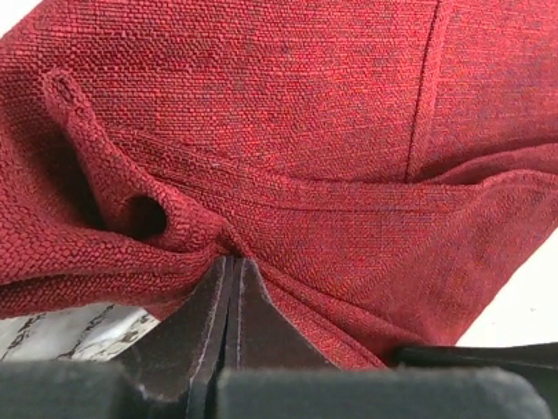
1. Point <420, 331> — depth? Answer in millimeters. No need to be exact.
236 millimeters
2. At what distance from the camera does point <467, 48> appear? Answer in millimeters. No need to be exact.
194 millimeters
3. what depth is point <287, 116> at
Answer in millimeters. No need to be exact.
151 millimeters
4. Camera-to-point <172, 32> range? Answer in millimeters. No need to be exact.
120 millimeters
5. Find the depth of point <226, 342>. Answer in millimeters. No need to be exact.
89 millimeters
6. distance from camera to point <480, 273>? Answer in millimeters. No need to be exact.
254 millimeters
